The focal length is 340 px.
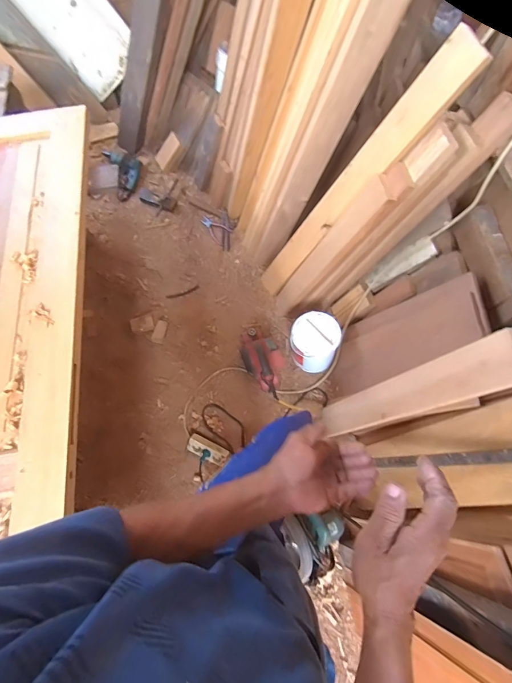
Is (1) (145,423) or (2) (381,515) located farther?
(1) (145,423)

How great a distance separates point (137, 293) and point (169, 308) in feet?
0.535

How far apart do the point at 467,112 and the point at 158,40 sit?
1321 mm

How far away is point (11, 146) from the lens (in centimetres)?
103.0

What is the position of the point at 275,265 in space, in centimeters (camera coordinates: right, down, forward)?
(8.5, -32.8, 149.7)

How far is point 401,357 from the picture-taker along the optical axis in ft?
3.881

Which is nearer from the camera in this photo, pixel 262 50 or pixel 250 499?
pixel 250 499

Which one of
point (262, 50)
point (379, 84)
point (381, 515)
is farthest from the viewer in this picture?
point (379, 84)

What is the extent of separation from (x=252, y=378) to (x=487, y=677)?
1.006 metres

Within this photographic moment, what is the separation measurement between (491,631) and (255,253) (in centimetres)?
141.7

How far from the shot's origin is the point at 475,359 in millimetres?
737

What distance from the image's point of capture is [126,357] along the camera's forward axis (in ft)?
4.799

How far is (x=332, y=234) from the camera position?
1.161 meters

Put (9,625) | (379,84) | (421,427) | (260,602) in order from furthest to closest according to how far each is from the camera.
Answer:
(379,84)
(421,427)
(260,602)
(9,625)

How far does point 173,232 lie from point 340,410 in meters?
1.168

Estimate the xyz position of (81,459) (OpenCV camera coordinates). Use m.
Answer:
(-0.656, 0.443, 1.299)

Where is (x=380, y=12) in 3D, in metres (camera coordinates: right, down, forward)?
(0.293, -0.776, 0.814)

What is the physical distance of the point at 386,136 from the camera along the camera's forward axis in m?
0.933

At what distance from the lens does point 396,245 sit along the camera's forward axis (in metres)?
1.261

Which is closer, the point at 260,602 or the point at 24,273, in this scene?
the point at 260,602

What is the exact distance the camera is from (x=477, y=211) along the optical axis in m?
1.080

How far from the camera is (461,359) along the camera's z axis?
76.7cm

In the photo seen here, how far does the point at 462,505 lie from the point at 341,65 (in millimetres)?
1140
